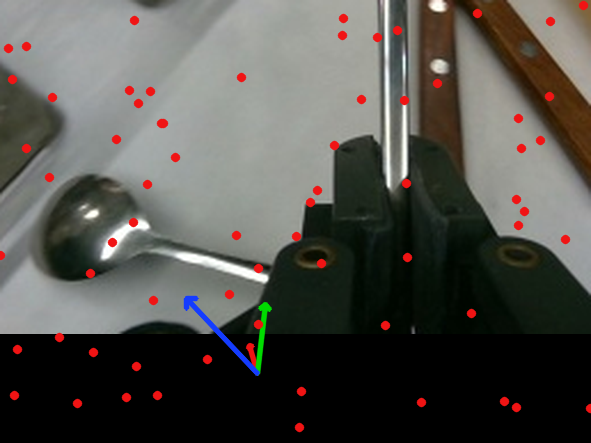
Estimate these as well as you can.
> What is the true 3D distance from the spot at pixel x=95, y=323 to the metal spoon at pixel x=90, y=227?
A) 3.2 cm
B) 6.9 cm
A) 3.2 cm
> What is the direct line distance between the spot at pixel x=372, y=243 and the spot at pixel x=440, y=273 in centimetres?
1.1 cm
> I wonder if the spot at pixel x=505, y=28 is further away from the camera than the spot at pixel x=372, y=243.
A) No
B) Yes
B) Yes
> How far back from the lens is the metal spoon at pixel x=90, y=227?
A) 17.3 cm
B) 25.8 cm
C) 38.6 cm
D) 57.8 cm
A) 17.3 cm
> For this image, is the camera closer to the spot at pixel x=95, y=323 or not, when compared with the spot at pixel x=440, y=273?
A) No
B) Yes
A) No
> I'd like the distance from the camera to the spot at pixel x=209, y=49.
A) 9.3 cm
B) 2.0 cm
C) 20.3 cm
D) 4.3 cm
C) 20.3 cm
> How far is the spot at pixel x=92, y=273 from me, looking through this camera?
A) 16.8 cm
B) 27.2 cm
A) 16.8 cm
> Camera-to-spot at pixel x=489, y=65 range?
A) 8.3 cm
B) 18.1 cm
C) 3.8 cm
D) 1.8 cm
B) 18.1 cm
